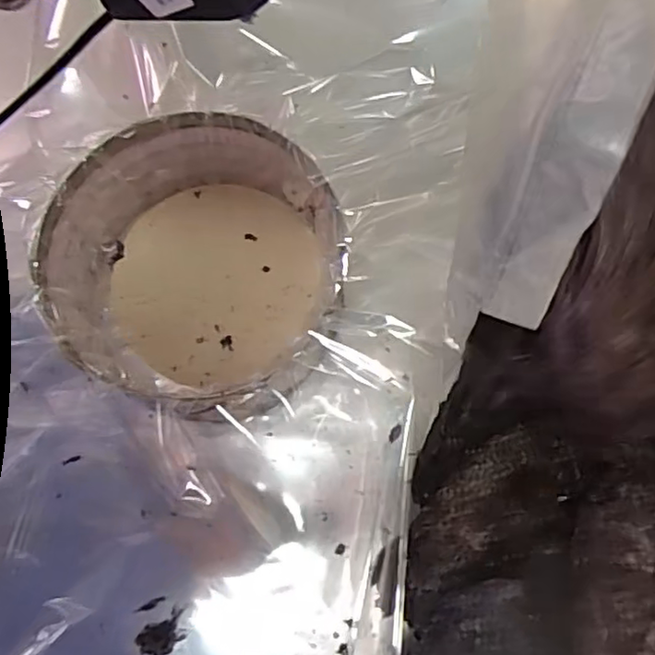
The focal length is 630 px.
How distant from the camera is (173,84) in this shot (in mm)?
414

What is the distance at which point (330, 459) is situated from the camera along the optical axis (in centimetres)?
45.5

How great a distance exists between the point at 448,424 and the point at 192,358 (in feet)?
0.656

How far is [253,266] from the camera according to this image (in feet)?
1.564

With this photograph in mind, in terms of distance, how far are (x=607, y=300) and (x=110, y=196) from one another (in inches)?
13.12

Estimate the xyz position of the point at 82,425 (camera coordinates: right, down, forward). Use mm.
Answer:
(-161, 64, 416)

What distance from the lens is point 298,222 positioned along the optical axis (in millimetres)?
483

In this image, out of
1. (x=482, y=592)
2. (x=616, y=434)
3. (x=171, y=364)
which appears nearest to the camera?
(x=616, y=434)

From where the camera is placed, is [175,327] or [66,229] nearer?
[66,229]

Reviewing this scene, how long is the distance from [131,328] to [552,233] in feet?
1.093

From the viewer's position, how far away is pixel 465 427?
1.133 ft

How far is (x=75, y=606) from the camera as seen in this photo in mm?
420

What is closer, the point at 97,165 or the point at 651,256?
the point at 651,256

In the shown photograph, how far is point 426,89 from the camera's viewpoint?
1.455 ft

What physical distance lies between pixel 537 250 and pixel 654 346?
0.340 feet

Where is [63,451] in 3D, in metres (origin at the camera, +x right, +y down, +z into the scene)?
(-0.175, 0.082, 0.421)

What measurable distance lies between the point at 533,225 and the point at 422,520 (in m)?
0.200

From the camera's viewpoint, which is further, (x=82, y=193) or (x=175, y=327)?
(x=175, y=327)

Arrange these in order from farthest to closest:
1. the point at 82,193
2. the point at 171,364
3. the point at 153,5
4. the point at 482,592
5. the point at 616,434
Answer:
the point at 171,364, the point at 82,193, the point at 482,592, the point at 616,434, the point at 153,5

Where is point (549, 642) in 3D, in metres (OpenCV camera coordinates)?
(0.121, 0.172, 0.347)

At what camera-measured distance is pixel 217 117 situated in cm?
41.8

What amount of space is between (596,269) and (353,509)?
26.2 centimetres

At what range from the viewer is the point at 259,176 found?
0.466m
